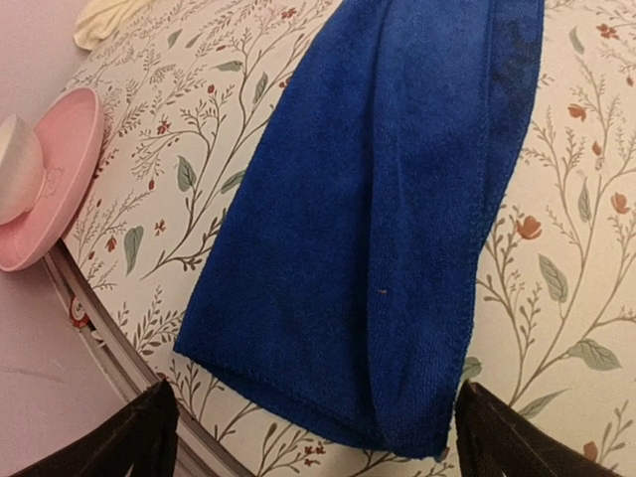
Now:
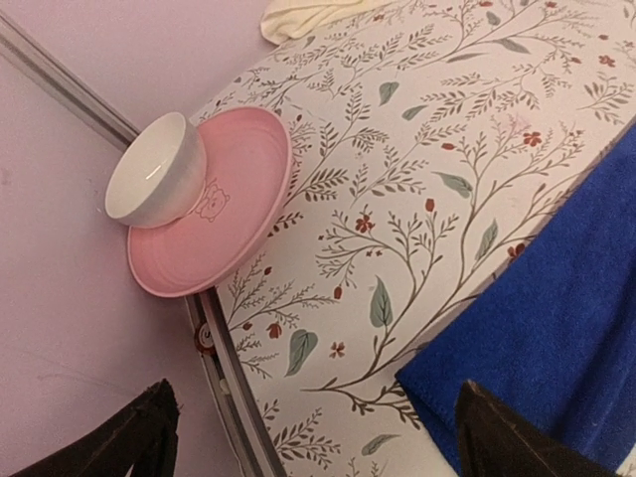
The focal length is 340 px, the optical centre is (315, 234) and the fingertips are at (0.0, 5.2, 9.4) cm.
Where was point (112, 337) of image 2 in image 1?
out of view
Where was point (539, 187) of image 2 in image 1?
[298, 37]
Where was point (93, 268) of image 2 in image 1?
out of view
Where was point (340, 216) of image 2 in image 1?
[145, 132]
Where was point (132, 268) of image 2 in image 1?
out of view
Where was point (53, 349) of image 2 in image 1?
out of view
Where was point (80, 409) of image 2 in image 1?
out of view
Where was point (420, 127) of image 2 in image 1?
[199, 47]
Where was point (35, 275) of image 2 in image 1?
out of view
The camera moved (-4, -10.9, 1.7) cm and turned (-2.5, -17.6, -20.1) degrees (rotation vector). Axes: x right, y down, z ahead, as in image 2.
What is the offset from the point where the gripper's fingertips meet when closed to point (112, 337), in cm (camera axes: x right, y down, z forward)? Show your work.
Match in image 1: out of view, so can't triangulate
Depth by eye ≈ 22.5 cm
Right of the camera ≈ -15.9 cm
Down from the camera ≈ 8.1 cm
Offset = (right, down, depth) - fingertips = (-15.9, 8.1, 22.5) - (0.0, 5.2, 9.4) = (-15.9, 2.9, 13.1) cm
If I closed now, would that point be between the fingertips? no
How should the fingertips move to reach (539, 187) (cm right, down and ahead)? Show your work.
Match in image 1: (298, 37)
Lens distortion: too large to triangulate
Depth by eye ≈ 18.6 cm
Right of the camera ≈ 14.5 cm
Down from the camera ≈ -3.0 cm
Offset = (right, down, depth) - fingertips = (14.5, -3.0, 18.6) - (0.0, 5.2, 9.4) = (14.5, -8.2, 9.2) cm
If I closed now, would that point be between the fingertips? no
